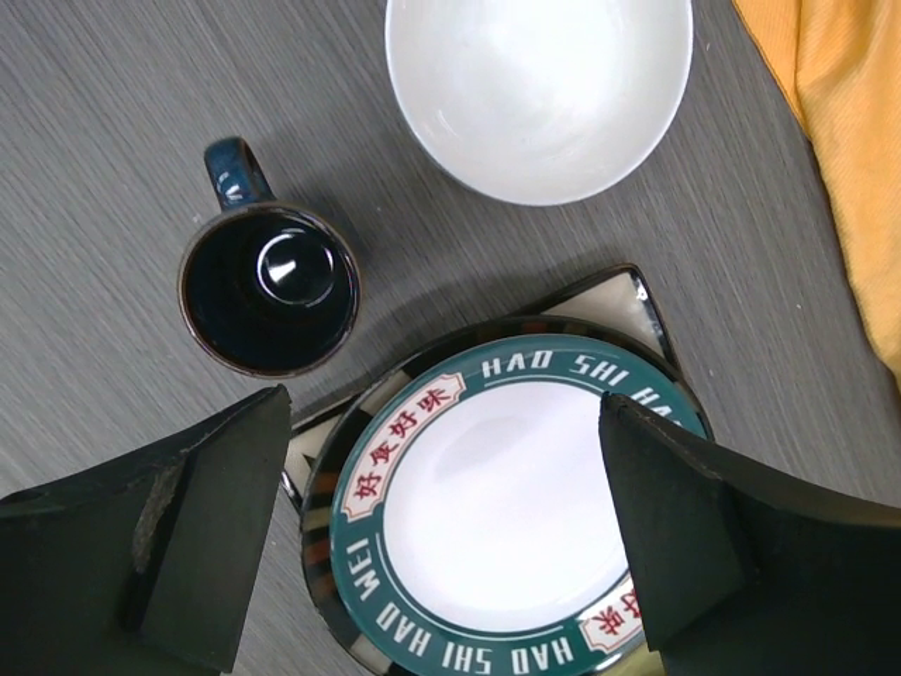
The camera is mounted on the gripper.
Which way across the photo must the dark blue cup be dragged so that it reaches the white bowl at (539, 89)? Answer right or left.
right
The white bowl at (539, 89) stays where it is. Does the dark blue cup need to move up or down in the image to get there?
up
